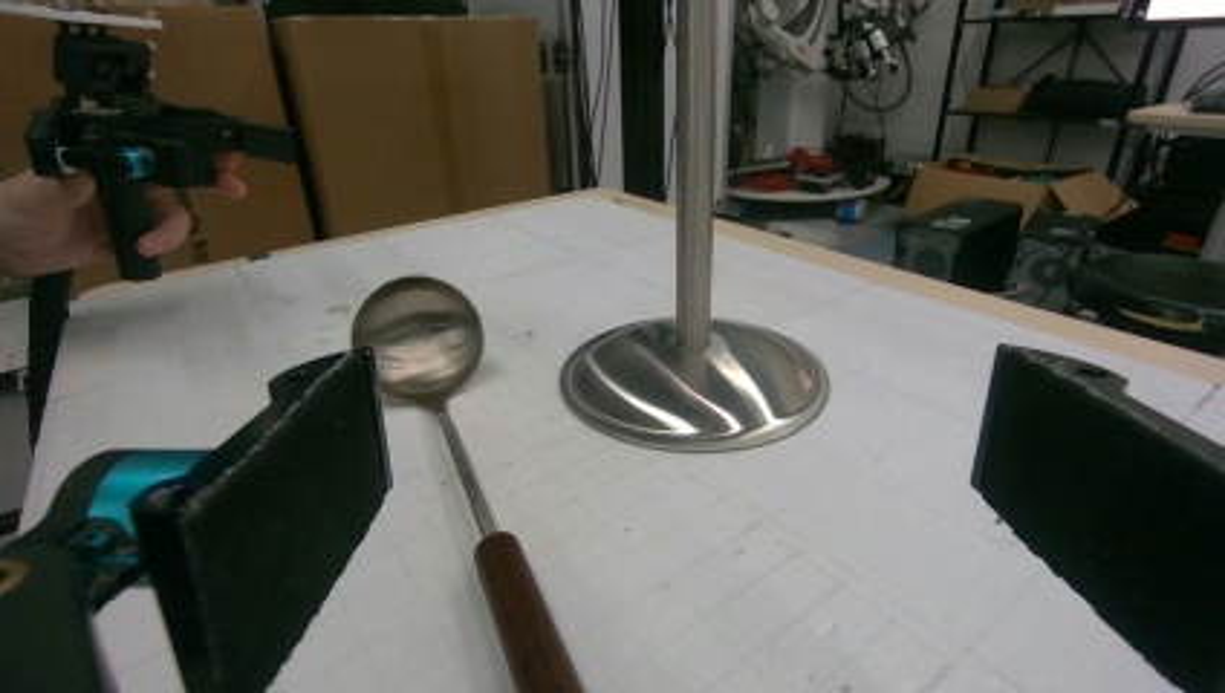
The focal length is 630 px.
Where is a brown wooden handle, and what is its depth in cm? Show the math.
Location: (533, 648)
Edges: (497, 629), (547, 607)
Size in the image = √((547 − 497)² + (629 − 607)²) = 55 px
Physical size ≈ 1.6 cm
Depth = focal length × physical size / size in the image = 630 × 1.6 / 55 = 18.3 cm
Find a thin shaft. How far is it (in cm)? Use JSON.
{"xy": [460, 460], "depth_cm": 27.5}
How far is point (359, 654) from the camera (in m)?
0.200
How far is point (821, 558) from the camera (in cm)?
22.7
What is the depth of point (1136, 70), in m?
2.481
